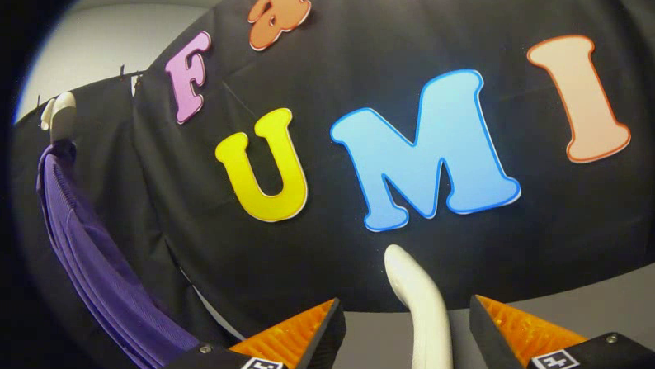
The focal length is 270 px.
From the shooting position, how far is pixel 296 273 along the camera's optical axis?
2.476ft

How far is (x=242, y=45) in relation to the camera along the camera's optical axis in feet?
2.288

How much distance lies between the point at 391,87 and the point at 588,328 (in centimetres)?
55.8

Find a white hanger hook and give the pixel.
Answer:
(59, 110)

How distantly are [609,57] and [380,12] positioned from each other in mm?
500

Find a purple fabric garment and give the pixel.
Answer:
(101, 273)

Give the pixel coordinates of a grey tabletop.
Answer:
(632, 299)

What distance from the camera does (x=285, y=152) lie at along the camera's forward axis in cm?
68.6

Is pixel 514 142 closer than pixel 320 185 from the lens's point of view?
Yes

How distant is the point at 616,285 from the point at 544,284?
1.145 feet

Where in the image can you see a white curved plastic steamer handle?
(424, 336)

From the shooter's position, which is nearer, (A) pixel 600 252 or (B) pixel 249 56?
(A) pixel 600 252

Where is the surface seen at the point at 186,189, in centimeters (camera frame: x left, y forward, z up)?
(51.5, 87.6, -1.9)

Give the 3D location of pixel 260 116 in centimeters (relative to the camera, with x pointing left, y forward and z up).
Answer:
(19.1, 70.4, 20.5)

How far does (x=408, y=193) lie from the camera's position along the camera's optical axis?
1.774 ft

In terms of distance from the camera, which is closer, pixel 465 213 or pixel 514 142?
pixel 514 142

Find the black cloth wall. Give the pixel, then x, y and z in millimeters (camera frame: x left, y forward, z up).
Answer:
(393, 26), at (-115, 473, 386)

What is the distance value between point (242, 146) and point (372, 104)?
40.3 centimetres

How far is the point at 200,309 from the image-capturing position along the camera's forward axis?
2.437ft

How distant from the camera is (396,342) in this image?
0.832ft

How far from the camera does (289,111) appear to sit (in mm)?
655

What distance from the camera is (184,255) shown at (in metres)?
0.880
